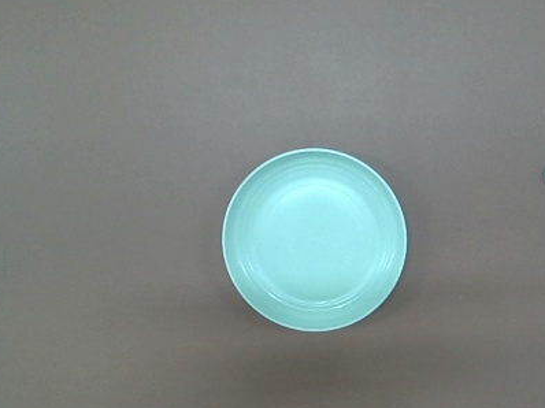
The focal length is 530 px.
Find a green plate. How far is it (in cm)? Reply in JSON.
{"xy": [312, 222], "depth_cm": 58.3}
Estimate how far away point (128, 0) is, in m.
0.55
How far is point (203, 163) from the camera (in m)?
0.58
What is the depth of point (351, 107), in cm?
56.9
